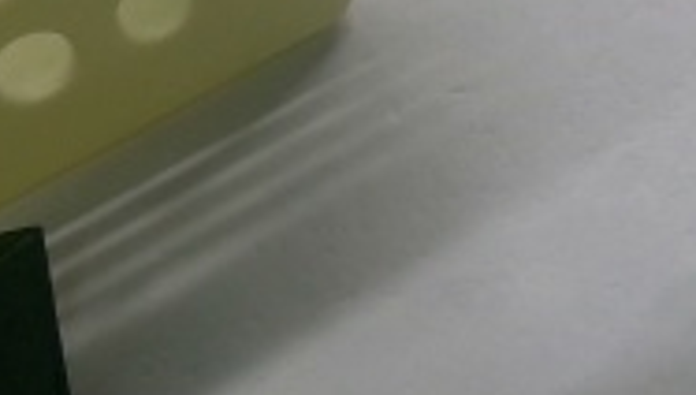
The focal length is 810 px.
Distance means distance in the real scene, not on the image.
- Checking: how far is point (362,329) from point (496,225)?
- The distance from point (362,329) to point (496,225) is 23 millimetres.
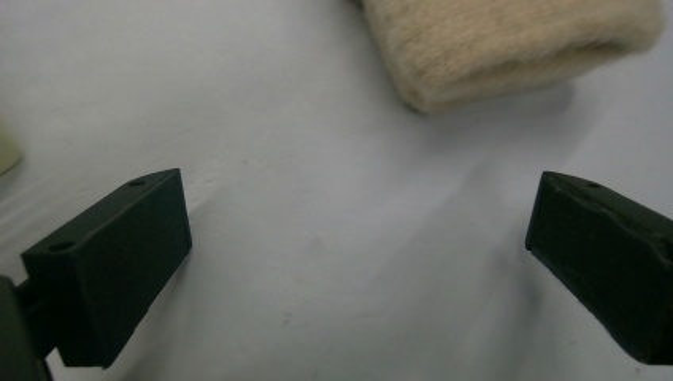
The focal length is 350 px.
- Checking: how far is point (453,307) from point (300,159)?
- The distance from point (453,307) to point (300,159) is 62 millimetres.
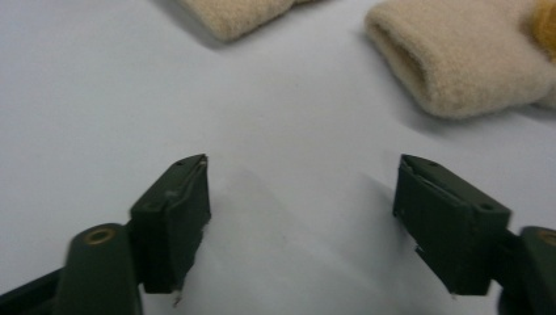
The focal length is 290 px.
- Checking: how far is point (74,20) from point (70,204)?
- The distance from point (74,20) to point (70,204) is 115 millimetres.
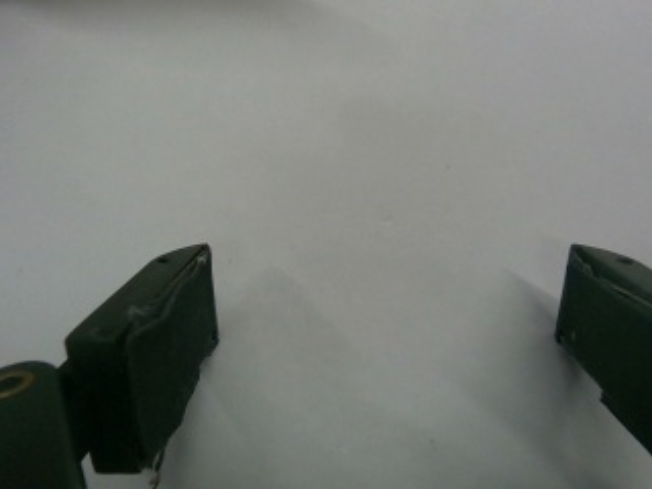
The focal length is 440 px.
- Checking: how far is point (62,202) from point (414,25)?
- The distance from point (62,202) to point (414,25) is 127 millimetres.
